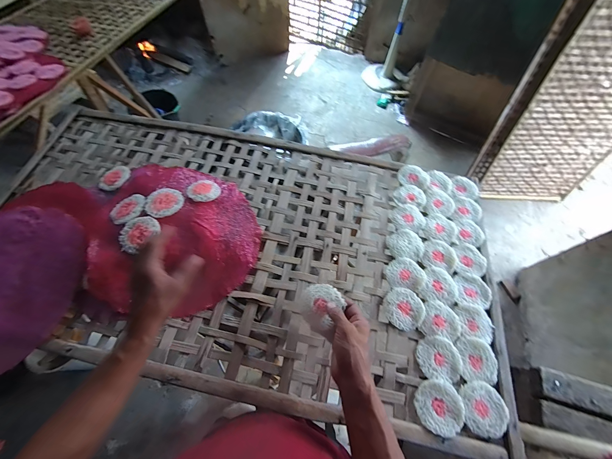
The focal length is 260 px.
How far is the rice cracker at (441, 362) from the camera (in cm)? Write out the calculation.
Edge pixels: (438, 335), (438, 379)
Actual size ≈ 7.9 cm
Apparent size = 379 - 335 = 44 px
Depth = focal length · actual size / apparent size = 260 · 7.9 / 44 = 46.7 cm
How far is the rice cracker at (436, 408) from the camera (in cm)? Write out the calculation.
Edge pixels: (441, 379), (441, 437)
Actual size ≈ 9.7 cm
Apparent size = 437 - 379 = 58 px
Depth = focal length · actual size / apparent size = 260 · 9.7 / 58 = 43.5 cm
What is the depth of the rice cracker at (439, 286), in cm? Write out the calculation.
Edge pixels: (421, 289), (457, 298)
Actual size ≈ 7.8 cm
Apparent size = √((457 - 421)² + (298 - 289)²) = 37 px
Depth = focal length · actual size / apparent size = 260 · 7.8 / 37 = 54.8 cm
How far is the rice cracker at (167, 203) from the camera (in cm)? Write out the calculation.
Edge pixels: (146, 203), (184, 203)
Actual size ≈ 8.6 cm
Apparent size = 184 - 146 = 38 px
Depth = focal length · actual size / apparent size = 260 · 8.6 / 38 = 58.8 cm
